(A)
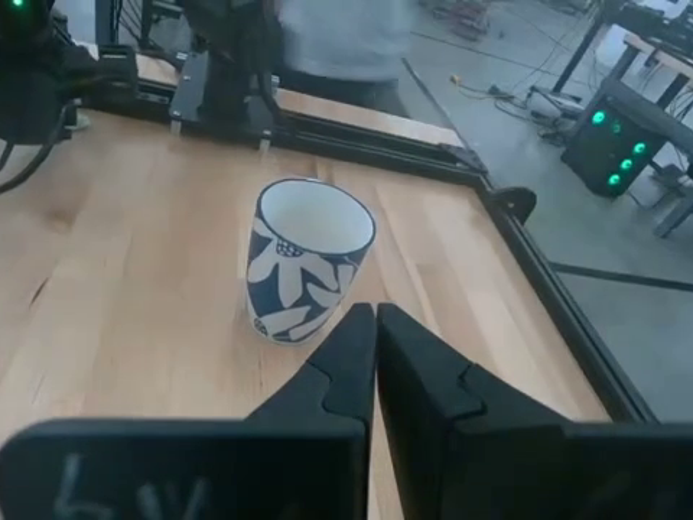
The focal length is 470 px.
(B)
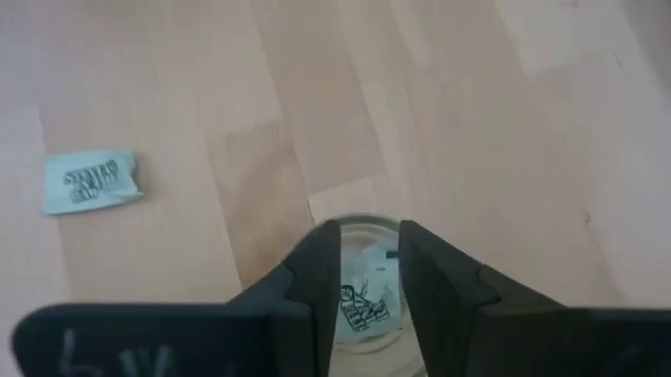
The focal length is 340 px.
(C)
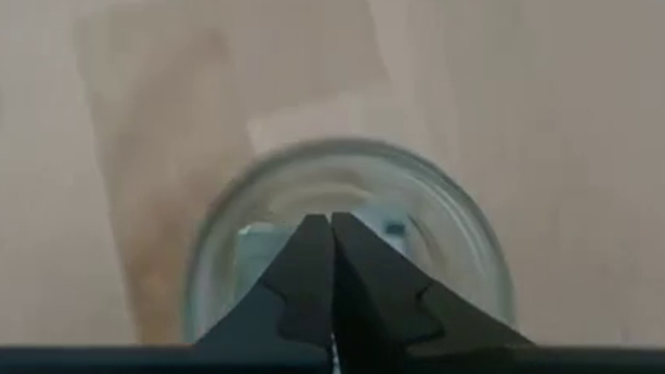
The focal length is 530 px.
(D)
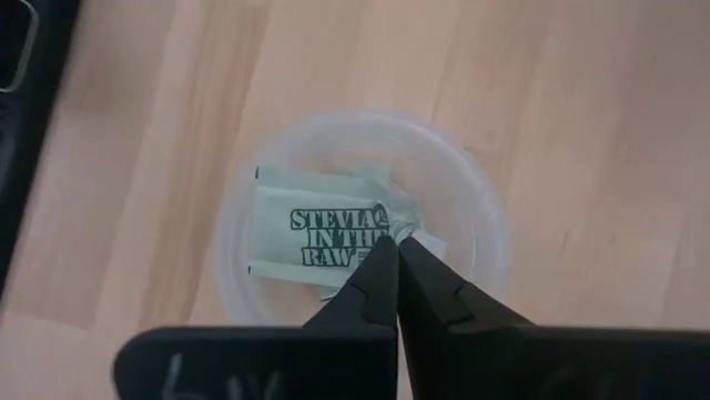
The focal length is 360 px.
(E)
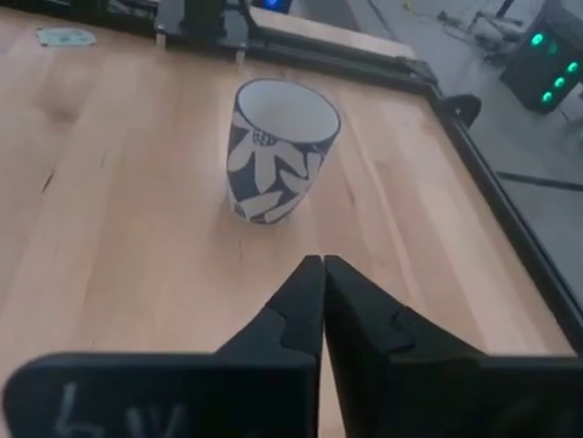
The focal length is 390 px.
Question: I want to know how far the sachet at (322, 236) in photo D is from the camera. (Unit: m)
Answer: 0.1

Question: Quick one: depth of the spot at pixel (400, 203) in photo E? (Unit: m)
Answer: 0.4

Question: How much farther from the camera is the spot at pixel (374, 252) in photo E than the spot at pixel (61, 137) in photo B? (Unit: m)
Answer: 0.2

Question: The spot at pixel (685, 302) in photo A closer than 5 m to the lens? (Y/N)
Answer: Y

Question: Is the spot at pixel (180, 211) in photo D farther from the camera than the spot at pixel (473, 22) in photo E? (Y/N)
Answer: N

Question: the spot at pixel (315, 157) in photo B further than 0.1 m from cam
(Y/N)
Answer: Y

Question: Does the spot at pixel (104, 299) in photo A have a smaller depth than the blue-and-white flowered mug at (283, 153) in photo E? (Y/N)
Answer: N

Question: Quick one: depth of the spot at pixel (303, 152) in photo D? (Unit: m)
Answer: 0.2

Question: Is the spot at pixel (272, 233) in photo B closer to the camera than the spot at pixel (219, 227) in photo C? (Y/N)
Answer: N

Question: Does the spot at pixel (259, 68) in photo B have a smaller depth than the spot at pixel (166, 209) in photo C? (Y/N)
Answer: N

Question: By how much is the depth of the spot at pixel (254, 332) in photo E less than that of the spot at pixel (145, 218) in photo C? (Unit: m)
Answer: 0.1

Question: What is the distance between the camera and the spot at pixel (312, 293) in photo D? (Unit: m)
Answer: 0.2

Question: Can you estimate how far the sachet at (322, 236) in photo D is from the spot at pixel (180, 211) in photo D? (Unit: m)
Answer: 0.1

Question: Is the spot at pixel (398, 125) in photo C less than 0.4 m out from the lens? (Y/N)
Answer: Y

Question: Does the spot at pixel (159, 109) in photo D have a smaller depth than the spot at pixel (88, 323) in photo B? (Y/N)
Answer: N

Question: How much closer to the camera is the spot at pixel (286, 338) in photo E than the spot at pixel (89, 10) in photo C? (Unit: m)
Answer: 0.1

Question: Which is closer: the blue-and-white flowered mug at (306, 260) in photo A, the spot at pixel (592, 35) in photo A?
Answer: blue-and-white flowered mug at (306, 260) in photo A

